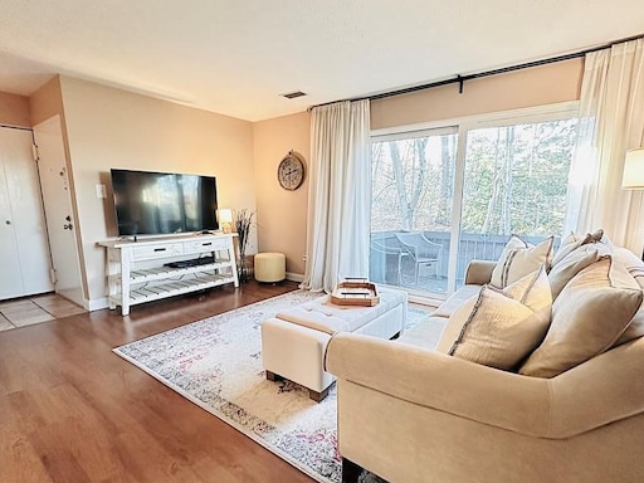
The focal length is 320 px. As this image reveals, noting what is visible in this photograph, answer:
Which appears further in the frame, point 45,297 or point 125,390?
point 45,297

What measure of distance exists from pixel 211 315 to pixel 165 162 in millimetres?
2067

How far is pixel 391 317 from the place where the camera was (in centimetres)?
244

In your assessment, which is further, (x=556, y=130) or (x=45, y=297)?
(x=45, y=297)

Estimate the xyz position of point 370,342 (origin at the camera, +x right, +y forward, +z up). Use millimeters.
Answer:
(184, 1184, -383)

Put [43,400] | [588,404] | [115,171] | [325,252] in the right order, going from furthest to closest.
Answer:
[325,252] > [115,171] > [43,400] > [588,404]

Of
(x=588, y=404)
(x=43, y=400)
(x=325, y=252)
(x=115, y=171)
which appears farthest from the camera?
(x=325, y=252)

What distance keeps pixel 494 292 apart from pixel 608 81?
266 cm

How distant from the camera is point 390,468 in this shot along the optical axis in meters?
1.17

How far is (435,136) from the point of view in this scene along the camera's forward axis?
3663 mm

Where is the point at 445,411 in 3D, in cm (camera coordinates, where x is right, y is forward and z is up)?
(40, 100, -55)

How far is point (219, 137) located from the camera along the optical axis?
4.80 metres

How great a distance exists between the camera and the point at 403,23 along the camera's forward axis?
2.30 m

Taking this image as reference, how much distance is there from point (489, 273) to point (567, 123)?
1532 mm

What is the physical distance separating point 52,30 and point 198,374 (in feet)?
8.83

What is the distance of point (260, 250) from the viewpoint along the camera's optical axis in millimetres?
5466

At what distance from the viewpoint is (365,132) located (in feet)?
13.2

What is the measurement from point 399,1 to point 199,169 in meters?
3.36

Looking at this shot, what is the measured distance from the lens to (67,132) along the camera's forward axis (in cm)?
345

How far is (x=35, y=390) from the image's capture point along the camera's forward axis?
212 cm

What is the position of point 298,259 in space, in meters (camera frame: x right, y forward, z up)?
(-0.34, 4.96, -0.30)

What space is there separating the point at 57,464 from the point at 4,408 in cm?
78

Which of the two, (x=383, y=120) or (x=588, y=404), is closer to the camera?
(x=588, y=404)
